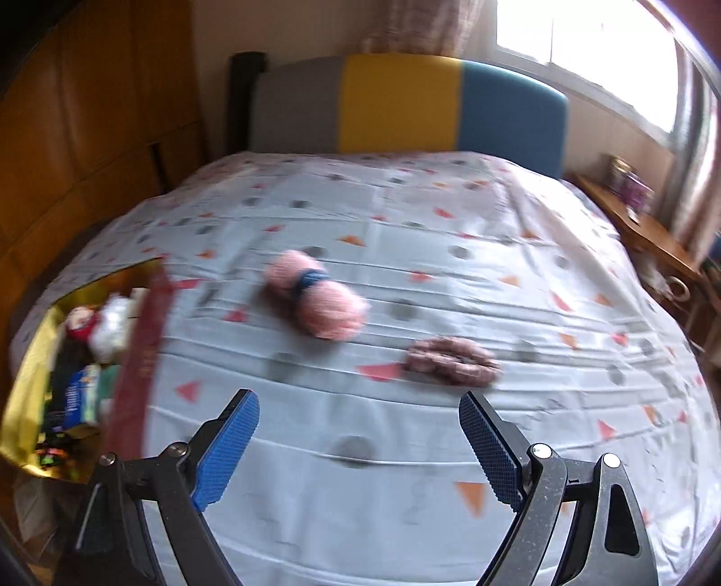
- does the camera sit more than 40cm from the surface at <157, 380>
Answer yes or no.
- No
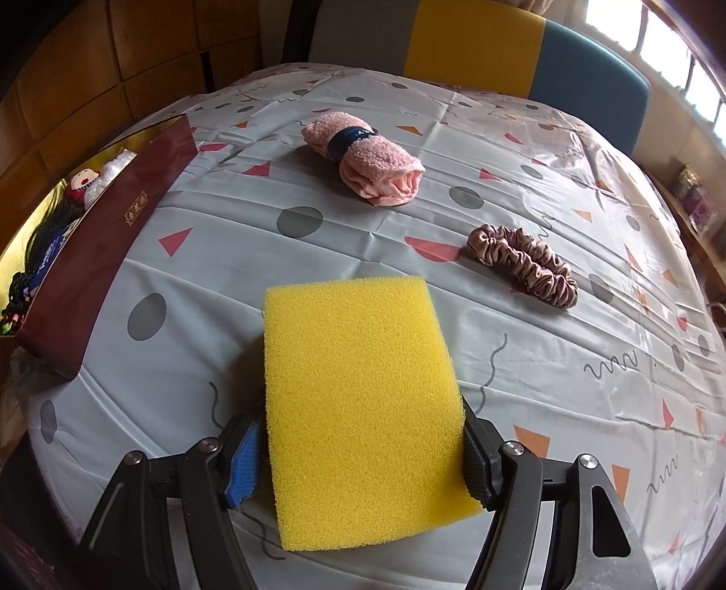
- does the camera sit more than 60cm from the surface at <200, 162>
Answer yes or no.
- No
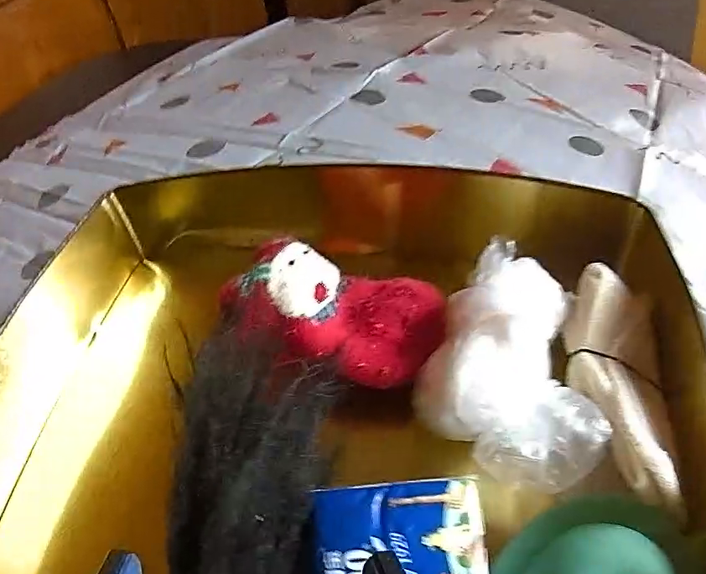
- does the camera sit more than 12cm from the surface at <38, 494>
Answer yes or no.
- Yes
